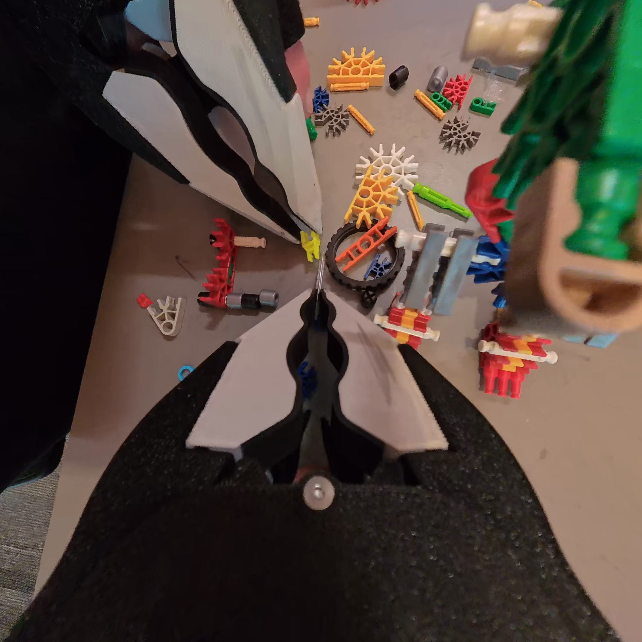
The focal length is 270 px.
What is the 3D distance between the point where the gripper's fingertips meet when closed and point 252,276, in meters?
0.048

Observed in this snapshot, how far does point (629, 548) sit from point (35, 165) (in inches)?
13.20

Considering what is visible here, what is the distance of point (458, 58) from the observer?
17.7 cm

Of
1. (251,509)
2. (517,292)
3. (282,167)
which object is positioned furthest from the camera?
(282,167)

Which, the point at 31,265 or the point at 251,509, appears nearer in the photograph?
the point at 251,509

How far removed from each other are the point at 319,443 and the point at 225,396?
90 mm

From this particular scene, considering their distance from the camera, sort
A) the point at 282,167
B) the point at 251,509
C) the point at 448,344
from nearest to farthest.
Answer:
the point at 251,509 → the point at 282,167 → the point at 448,344

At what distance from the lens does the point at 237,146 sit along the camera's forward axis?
0.148 m

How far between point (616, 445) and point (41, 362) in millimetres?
300

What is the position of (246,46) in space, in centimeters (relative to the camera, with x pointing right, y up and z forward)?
(-2.5, 9.2, 9.0)

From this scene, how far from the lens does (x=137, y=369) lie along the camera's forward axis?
6.56 inches

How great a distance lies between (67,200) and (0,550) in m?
1.429

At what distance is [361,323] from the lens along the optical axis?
10.7cm

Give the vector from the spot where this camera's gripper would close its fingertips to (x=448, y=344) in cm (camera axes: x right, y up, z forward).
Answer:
(7.0, -2.8, -0.3)

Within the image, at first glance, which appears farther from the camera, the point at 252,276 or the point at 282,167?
the point at 252,276

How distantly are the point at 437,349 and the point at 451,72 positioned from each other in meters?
0.182

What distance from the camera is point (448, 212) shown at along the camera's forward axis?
16.2cm

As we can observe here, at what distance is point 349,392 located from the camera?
0.254ft

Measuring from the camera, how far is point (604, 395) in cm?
13.7

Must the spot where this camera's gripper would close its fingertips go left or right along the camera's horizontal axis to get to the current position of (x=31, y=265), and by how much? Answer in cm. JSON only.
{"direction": "left", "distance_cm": 14.1}

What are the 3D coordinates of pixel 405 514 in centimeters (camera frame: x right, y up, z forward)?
(1.5, -3.5, 4.9)

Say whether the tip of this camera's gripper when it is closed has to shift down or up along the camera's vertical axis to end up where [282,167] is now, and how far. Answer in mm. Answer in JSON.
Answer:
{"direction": "up", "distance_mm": 54}

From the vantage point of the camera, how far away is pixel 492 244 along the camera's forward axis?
83 millimetres

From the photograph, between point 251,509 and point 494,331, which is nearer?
point 251,509

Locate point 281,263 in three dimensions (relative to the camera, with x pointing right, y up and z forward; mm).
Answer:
(-25, 36, 168)

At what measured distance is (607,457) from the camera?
13.2 cm

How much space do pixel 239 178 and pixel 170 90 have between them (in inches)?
1.48
